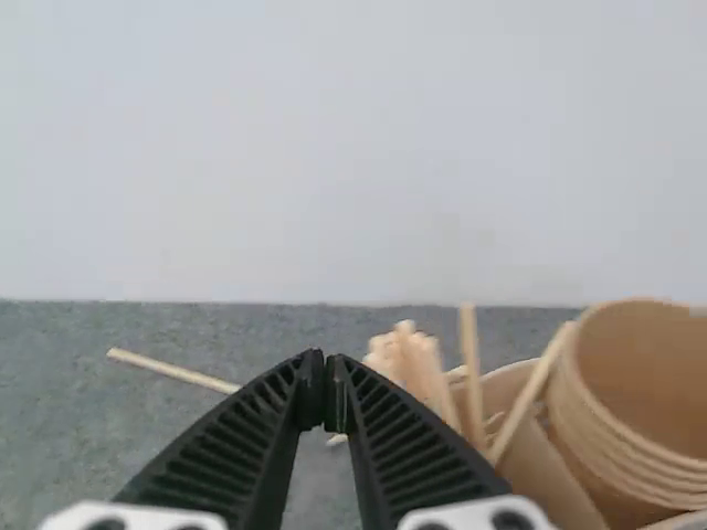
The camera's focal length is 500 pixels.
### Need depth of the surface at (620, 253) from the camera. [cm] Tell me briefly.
From where the picture was taken, the surface at (620, 253) is about 46.7 centimetres away.

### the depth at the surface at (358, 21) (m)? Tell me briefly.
Measured from the camera, the surface at (358, 21) is 0.344 metres away.

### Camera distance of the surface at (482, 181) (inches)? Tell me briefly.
The surface at (482, 181) lies at roughly 16.6 inches from the camera.

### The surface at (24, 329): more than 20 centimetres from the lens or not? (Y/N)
Y

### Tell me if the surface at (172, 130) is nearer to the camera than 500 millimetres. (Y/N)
Y

